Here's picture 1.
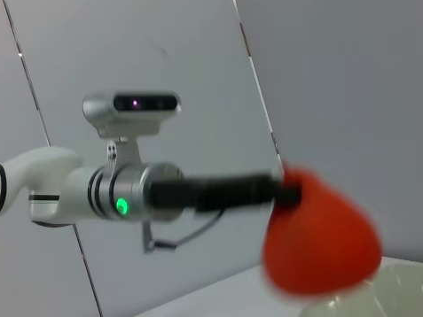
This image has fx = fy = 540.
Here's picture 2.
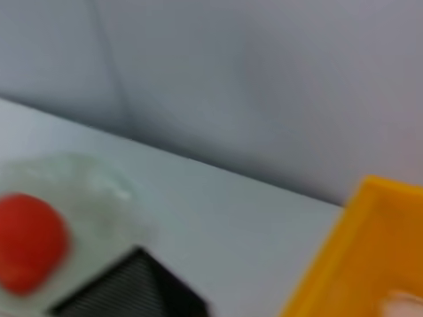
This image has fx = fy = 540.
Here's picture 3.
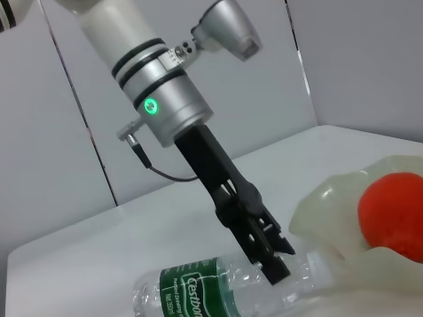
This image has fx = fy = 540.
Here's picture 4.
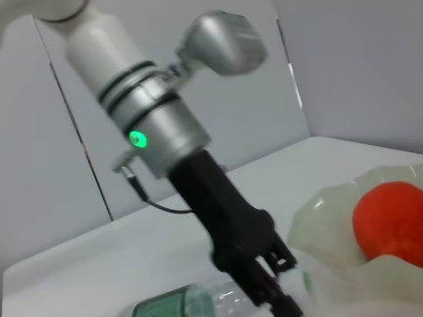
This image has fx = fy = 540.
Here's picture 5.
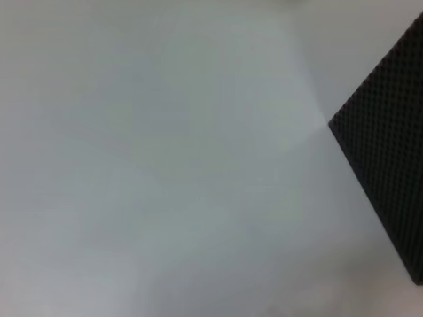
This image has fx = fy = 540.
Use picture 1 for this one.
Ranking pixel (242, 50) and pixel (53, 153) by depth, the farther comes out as pixel (242, 50).
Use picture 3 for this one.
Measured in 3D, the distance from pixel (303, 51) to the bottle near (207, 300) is 62 centimetres.
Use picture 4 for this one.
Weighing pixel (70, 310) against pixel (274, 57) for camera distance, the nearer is pixel (70, 310).
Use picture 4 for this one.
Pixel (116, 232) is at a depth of 87 centimetres.
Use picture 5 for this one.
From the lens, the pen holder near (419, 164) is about 17 centimetres away.
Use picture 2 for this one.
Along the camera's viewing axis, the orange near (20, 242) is 47 centimetres out.
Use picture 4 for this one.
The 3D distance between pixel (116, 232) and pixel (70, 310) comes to 22 centimetres.
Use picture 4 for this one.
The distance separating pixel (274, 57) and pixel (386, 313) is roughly 62 centimetres.
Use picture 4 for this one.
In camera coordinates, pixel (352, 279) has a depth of 49 centimetres.
